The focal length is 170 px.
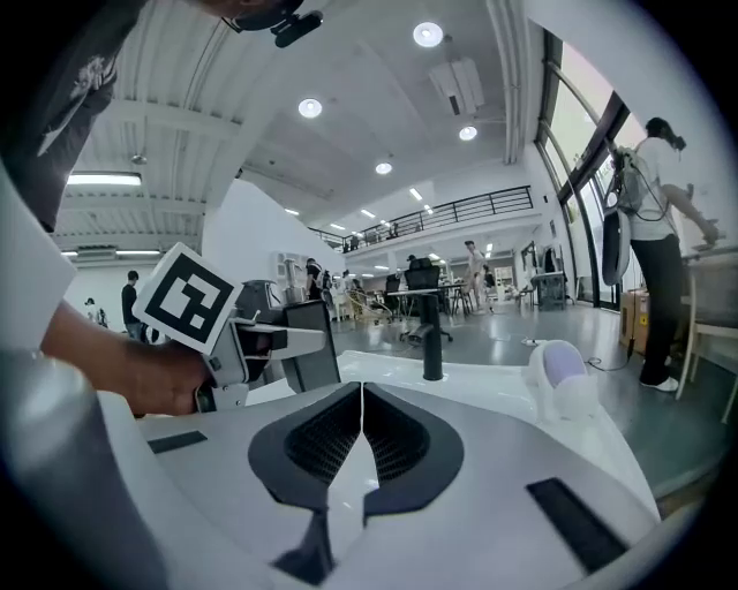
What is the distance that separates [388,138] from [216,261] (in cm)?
568.6

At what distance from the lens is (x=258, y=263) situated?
10.739 ft

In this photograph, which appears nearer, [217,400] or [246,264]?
[217,400]

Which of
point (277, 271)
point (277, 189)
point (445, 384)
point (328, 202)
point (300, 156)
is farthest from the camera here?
point (328, 202)

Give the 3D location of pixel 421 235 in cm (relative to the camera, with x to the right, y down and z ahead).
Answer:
(189.5, -211.8, 569.4)

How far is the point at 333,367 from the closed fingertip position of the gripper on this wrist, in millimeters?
158

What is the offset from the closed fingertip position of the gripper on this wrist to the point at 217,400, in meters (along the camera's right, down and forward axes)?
(-0.136, 0.047, 0.015)

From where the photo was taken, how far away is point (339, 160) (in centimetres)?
513.7

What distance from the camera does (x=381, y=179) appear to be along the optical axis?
603.6 cm

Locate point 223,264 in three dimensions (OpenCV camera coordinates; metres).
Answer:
(-2.467, -0.559, 2.483)

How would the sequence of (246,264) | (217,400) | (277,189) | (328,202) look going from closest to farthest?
(217,400) < (246,264) < (277,189) < (328,202)

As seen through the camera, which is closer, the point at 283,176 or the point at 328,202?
the point at 283,176

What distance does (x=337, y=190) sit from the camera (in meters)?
6.73

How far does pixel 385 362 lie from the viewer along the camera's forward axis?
0.47 metres

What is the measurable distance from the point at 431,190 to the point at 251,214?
19.357 ft

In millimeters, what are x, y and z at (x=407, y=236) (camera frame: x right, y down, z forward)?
(1479, -2169, 6013)

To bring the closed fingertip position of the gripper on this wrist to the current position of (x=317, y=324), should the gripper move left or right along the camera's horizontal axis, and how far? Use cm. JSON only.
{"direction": "left", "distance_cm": 6.1}

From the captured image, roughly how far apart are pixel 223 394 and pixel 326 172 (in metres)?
7.43

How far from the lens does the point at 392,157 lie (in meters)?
5.05

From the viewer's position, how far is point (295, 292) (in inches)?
9.16

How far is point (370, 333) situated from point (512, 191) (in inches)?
238.95

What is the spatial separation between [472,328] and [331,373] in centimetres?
276.0

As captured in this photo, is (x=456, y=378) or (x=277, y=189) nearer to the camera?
(x=456, y=378)

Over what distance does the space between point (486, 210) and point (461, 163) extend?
2.04 metres

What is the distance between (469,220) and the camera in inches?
185.94

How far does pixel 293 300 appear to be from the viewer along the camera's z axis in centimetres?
23.1

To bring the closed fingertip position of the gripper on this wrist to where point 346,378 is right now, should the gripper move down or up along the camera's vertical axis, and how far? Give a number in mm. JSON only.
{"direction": "down", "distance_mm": 148}
